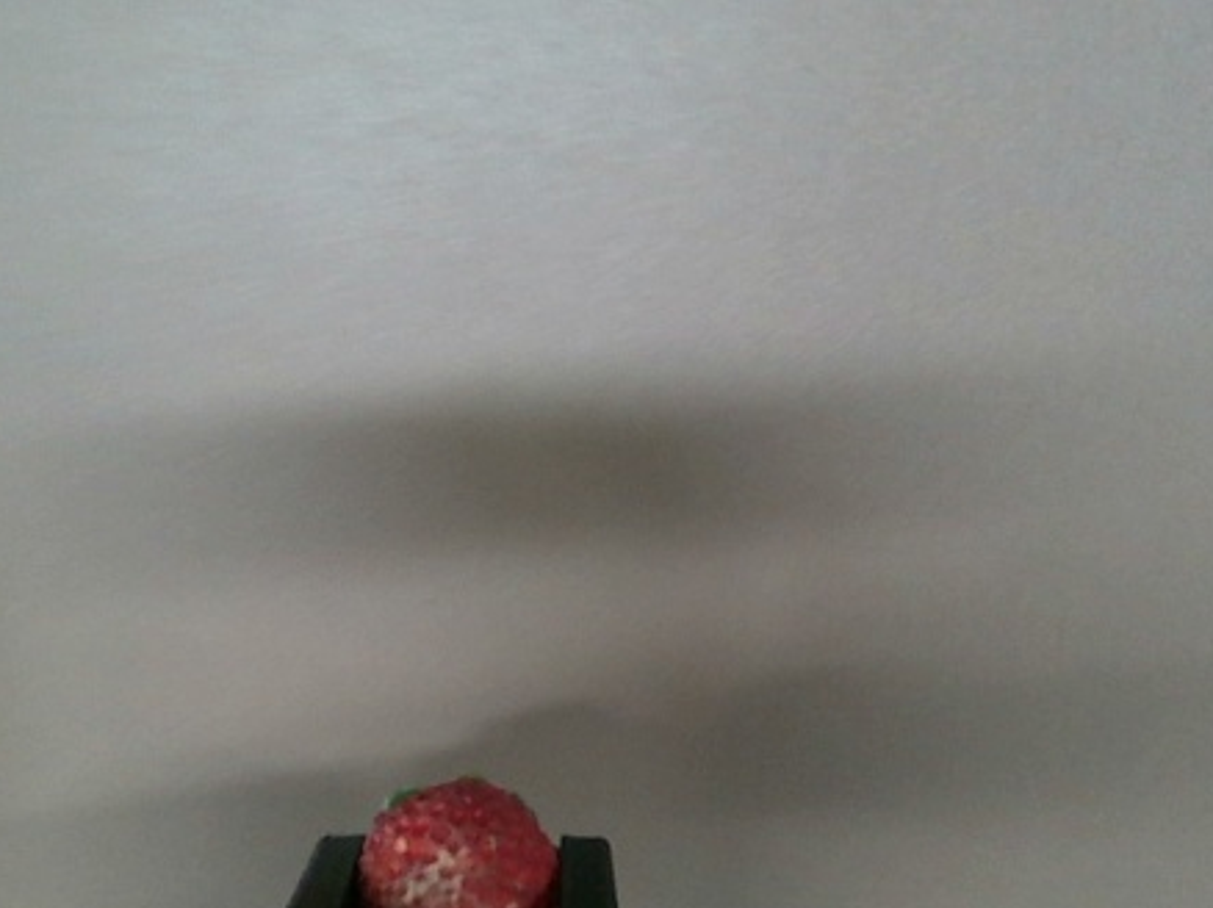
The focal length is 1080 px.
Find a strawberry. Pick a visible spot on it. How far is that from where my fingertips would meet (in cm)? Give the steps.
Where the fingertips would meet: at (459, 902), depth ≈ 16.4 cm
Strawberry: at (458, 870), depth ≈ 13.6 cm
Ahead = object depth − fingertip depth = 13.6 − 16.4 = -2.8 cm
Right of the fingertips ≈ 0.2 cm
Down from the fingertips ≈ -1.5 cm
Straight-line distance = √(ahead² + right² + down²) = √((-2.8)² + 0.2² + (-1.5)²) = 3.2 cm
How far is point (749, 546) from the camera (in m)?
0.191
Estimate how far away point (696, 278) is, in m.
0.182
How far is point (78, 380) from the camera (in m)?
0.185
